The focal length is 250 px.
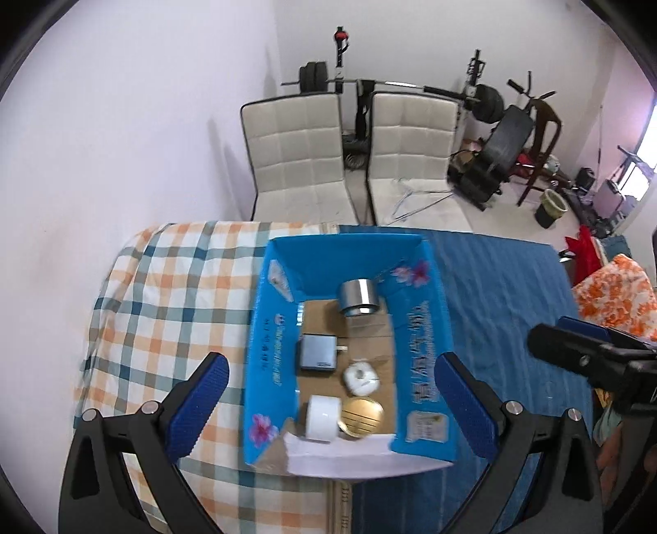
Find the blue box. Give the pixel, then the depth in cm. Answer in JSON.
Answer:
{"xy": [263, 353], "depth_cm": 31.7}

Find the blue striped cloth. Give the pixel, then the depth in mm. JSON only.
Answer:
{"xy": [505, 296], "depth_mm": 440}

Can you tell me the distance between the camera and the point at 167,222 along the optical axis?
66.9 cm

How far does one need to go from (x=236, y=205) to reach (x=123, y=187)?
0.758 metres

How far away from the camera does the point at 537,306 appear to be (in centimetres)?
42.2

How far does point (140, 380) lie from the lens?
0.367 m

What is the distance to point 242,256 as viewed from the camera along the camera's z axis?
20.03 inches

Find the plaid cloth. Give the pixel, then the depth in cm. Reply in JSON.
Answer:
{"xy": [164, 296], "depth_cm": 46.1}

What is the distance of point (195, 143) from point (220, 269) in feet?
1.992

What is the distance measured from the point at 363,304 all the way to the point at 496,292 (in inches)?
12.18

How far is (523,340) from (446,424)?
28.9 centimetres

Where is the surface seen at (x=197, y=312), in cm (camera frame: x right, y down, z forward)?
(-26.0, 6.6, 44.5)

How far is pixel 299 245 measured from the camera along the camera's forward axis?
0.391 metres

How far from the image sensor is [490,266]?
47.7cm

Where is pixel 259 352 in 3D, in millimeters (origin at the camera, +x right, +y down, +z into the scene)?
(-92, 96, 310)

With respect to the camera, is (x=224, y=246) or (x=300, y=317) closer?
(x=300, y=317)

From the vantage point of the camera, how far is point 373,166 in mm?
1029

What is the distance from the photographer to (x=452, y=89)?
1.491 metres

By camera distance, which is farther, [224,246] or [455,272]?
[224,246]

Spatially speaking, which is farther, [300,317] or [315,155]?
[315,155]
